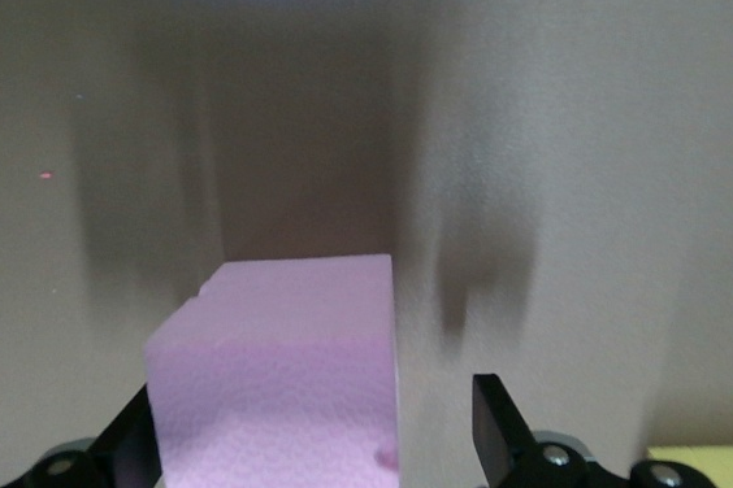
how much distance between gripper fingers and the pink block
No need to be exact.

60 mm.

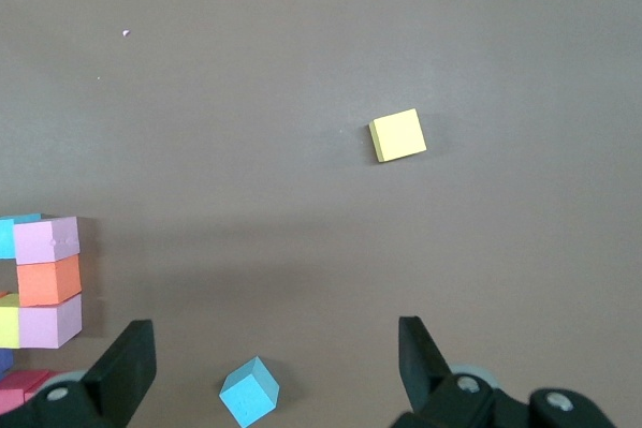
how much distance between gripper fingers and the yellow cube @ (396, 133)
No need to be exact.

430 mm.

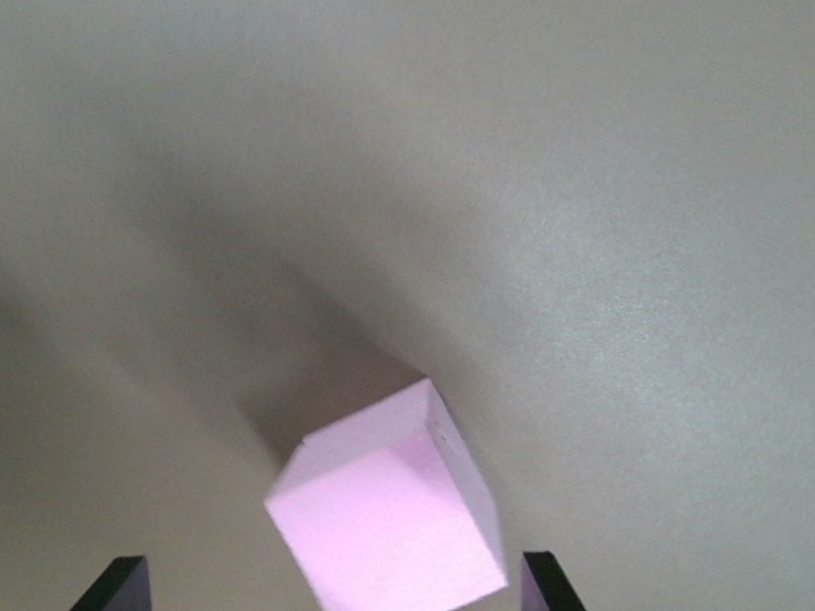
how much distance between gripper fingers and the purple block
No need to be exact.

42 mm.

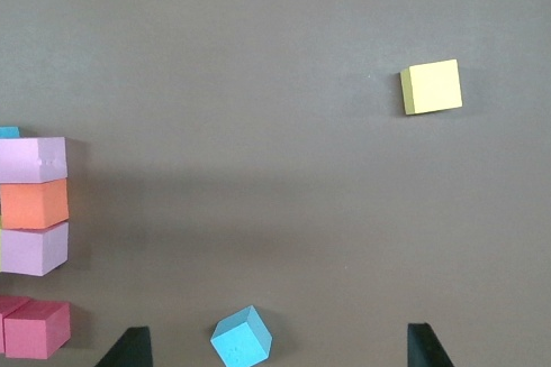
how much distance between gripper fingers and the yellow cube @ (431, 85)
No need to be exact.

434 mm.

